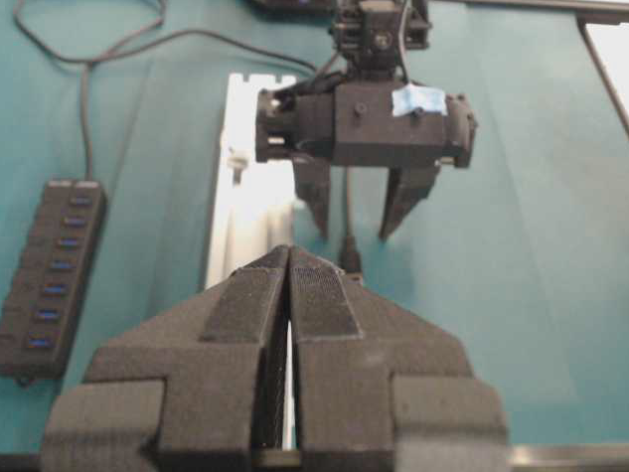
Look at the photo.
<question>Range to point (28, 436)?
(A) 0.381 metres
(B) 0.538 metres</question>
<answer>(A)</answer>
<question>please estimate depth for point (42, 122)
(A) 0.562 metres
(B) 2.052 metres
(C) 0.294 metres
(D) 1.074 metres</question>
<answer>(A)</answer>
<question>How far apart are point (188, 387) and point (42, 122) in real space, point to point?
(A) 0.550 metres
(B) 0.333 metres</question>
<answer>(A)</answer>
